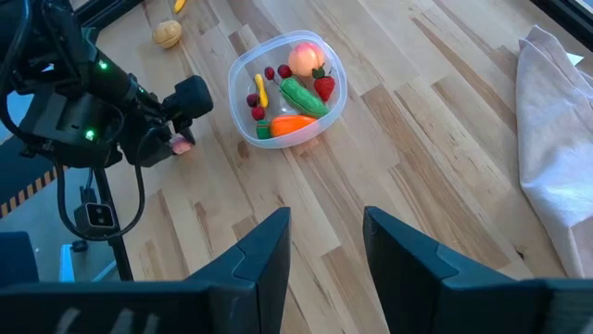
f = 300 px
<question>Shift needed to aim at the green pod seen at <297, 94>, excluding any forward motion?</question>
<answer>1.8 cm left; 0.3 cm up</answer>
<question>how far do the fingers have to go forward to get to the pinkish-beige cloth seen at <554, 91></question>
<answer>29.4 cm</answer>
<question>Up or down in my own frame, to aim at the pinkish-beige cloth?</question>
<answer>up</answer>
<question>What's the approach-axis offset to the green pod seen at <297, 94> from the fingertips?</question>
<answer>35.8 cm</answer>
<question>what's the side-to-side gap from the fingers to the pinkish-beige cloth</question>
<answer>30.9 cm right</answer>
